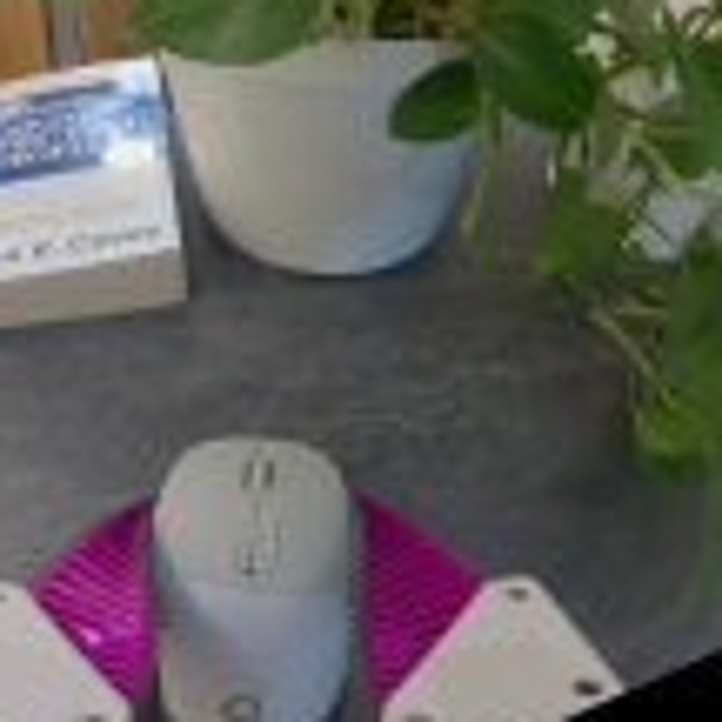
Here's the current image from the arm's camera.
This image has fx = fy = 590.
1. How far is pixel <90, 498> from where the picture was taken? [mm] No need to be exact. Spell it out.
one hundred ninety-six millimetres
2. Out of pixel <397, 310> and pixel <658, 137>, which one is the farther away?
pixel <397, 310>
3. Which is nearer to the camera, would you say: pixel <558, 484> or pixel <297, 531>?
pixel <297, 531>
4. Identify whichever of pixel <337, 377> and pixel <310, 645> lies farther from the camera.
pixel <337, 377>
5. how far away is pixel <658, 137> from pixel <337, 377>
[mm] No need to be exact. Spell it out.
one hundred sixty-six millimetres
